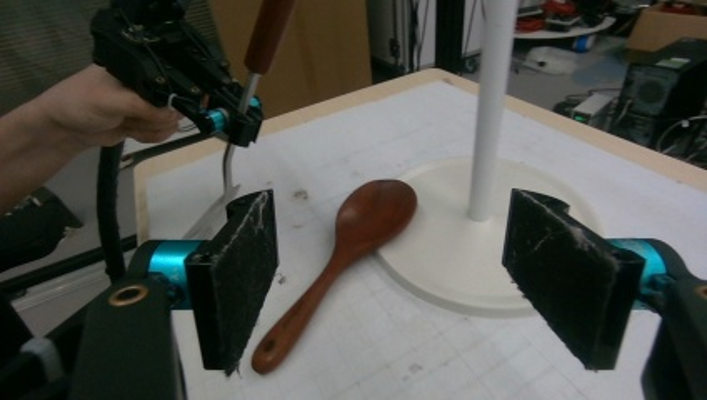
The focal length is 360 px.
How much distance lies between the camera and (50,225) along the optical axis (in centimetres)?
39.8

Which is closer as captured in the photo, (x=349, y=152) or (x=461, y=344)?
(x=461, y=344)

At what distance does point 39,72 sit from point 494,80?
8.722 ft

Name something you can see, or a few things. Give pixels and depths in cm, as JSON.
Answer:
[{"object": "brown wooden spoon", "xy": [342, 250], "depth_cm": 31.5}]

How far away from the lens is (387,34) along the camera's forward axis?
2.199 meters

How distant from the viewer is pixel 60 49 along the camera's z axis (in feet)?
6.640

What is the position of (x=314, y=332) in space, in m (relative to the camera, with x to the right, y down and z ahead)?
(-0.031, 0.104, 0.282)

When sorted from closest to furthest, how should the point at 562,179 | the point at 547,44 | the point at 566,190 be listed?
the point at 566,190
the point at 562,179
the point at 547,44

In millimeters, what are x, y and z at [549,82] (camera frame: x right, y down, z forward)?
(1159, -692, 2137)

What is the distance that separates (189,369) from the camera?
269mm

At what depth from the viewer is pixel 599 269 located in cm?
6.9

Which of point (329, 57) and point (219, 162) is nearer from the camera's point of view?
point (219, 162)

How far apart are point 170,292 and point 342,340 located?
225 mm

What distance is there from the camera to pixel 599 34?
8.618 ft

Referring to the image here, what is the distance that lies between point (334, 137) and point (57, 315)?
120.1cm

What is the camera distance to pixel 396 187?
0.368 meters

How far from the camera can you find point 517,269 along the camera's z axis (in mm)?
98

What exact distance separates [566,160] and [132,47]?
437mm
